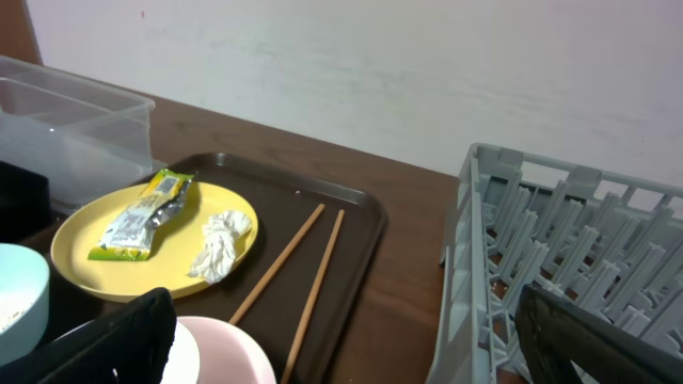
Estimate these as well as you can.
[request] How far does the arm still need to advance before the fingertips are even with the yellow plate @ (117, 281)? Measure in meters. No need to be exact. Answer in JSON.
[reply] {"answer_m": 0.17}
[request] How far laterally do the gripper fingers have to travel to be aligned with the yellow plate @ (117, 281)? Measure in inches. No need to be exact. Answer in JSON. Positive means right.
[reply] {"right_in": -8}
